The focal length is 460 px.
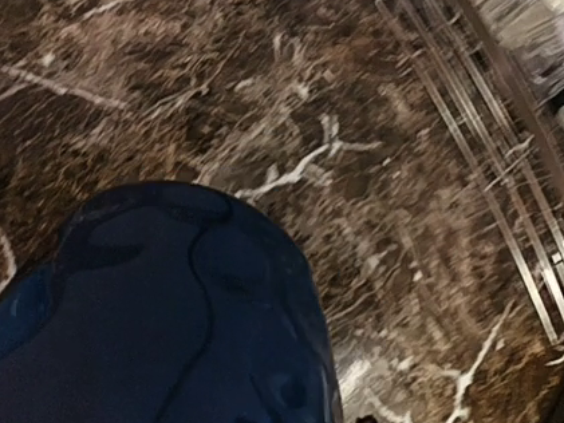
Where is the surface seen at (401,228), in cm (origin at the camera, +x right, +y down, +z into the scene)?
(9.2, 1.3, 34.7)

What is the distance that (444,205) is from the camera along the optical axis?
1.227 ft

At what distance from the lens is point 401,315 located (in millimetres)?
327

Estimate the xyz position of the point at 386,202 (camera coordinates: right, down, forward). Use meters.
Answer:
(0.080, -0.007, 0.346)

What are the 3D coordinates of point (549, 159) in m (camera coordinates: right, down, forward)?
(0.191, -0.036, 0.289)

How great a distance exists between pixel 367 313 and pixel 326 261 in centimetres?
4.9

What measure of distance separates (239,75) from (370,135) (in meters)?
0.114

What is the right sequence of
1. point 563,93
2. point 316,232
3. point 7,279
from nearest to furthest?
point 7,279
point 316,232
point 563,93

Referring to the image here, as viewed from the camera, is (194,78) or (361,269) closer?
(194,78)

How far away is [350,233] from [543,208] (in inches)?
10.33

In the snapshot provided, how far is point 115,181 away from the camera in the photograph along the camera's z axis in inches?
10.25

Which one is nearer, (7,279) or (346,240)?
(7,279)

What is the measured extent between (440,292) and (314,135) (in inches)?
6.28

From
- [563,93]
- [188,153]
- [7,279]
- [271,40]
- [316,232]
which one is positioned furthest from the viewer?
[563,93]

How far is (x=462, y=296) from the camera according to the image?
0.360 metres

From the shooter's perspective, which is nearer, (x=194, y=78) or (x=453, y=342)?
(x=194, y=78)

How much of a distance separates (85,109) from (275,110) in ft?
0.432

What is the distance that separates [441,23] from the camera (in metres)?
0.439

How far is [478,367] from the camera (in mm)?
350

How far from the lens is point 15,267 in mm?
224

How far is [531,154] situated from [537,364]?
230 millimetres

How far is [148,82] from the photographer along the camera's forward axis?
0.930 ft

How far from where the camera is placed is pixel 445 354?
1.106ft
